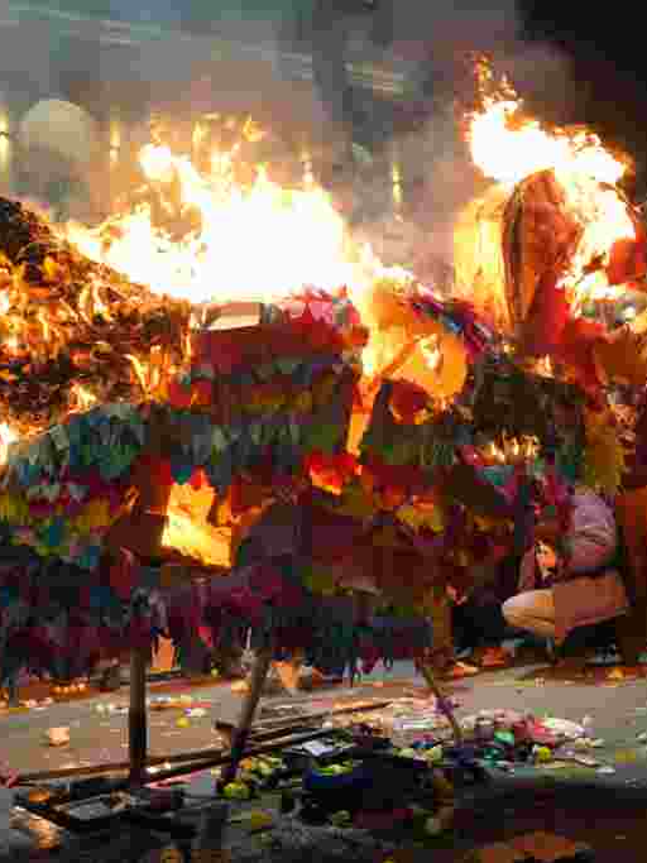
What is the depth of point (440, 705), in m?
3.88
